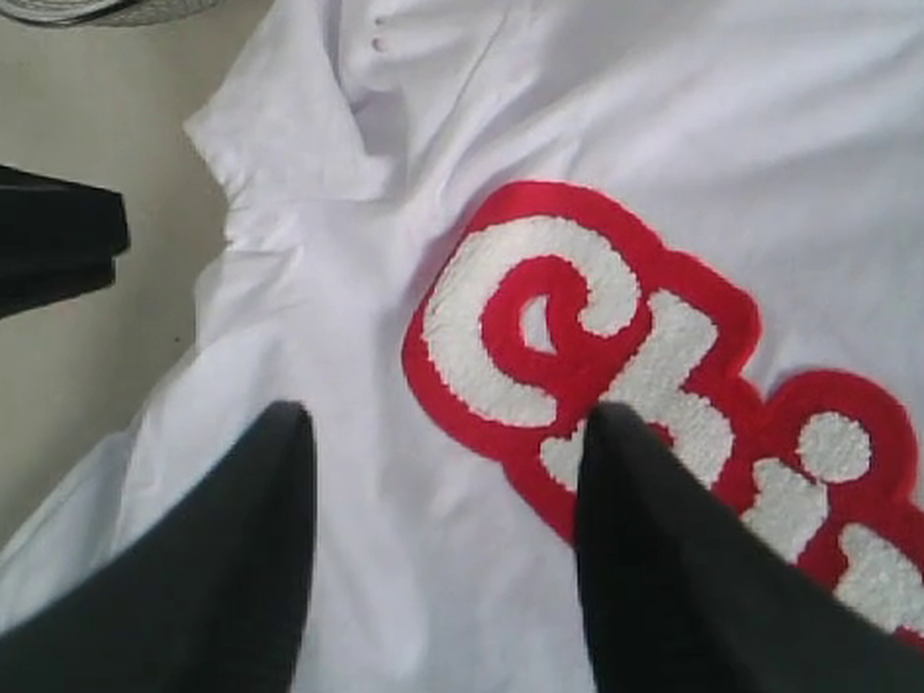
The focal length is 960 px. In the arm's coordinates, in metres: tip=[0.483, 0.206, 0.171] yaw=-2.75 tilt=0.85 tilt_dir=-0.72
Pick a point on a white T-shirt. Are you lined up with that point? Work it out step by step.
White T-shirt: at (697, 136)
Going straight down, the gripper lands at: (714, 543)
Error right in the image ≈ 0.007 m
Error up in the image ≈ 0.116 m
Image right, in the arm's axes = (cos(yaw), sin(yaw)) = (cos(-2.75), sin(-2.75)) = (-0.924, -0.382)
Image up, in the arm's axes = (-sin(yaw), cos(yaw)) = (0.382, -0.924)
Move = error right · image right + error up · image up = 0.007 · (-0.924, -0.382) + 0.116 · (0.382, -0.924) = (0.038, -0.110) m
New position = tip + move = (0.483, 0.206) + (0.038, -0.110) = (0.521, 0.096) m
Length of the move = √(0.038² + (-0.110)²) = 0.116 m
Lined up (within 0.02 m)? 0.116 ≥ 0.02, so no
